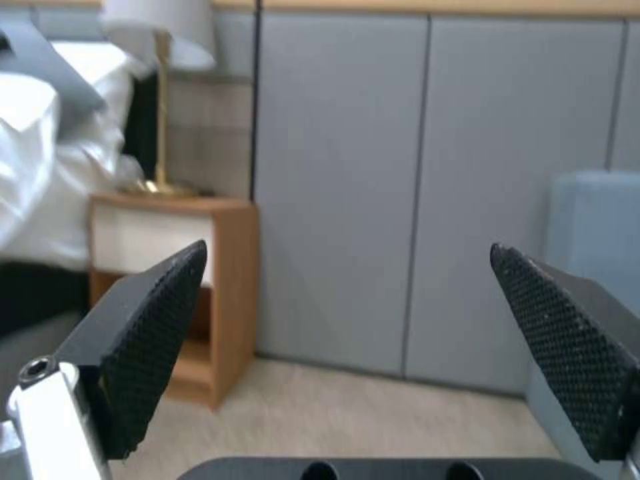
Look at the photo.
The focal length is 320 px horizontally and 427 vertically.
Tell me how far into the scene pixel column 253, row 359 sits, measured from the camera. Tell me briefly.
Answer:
Pixel column 253, row 359 sits about 47.5 in away.
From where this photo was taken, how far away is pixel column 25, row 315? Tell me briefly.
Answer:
Its depth is about 31.2 in.
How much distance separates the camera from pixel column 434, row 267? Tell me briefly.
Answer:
About 43.0 in.
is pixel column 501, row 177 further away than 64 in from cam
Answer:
Nope.
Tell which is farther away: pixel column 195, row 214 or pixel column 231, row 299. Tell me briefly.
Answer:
Pixel column 231, row 299, I'd say.
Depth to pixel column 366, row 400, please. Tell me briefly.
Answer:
I'd estimate 39.9 in.
